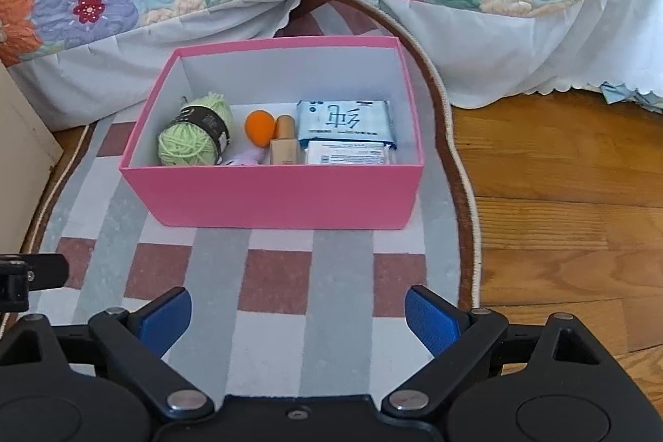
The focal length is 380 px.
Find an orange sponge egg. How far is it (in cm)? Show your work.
Position in the image: (261, 127)
Endpoints: (251, 141), (269, 113)
Size in pixels = √((269 − 251)² + (141 − 113)²) = 33 px
True size ≈ 4.3 cm
Depth = focal length × true size / size in pixels = 380 × 4.3 / 33 = 49.5 cm
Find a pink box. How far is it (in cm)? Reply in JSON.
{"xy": [271, 198], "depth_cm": 35.7}
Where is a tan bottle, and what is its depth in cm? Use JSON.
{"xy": [285, 147], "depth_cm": 43.0}
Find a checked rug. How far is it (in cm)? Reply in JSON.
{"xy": [221, 260], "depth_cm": 39.7}
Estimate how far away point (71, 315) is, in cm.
37.2
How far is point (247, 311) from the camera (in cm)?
36.4
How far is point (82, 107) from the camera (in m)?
0.522
